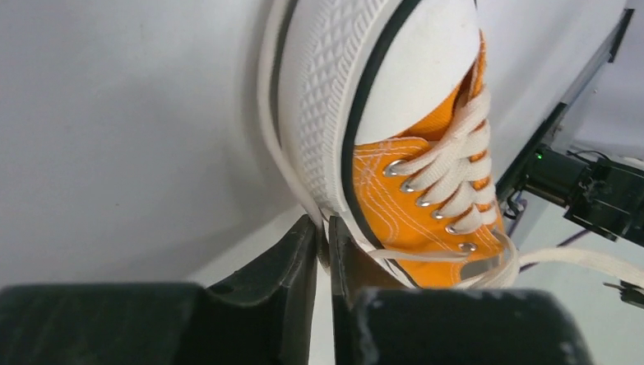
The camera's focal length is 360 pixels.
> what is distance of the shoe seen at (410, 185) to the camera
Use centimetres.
14.4 cm
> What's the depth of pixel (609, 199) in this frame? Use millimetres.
379 mm
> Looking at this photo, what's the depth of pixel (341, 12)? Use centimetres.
9.8 cm
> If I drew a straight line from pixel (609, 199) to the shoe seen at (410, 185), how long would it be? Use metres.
0.368 m
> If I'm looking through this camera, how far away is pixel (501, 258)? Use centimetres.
18.8 cm
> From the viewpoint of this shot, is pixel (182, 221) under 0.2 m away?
Yes
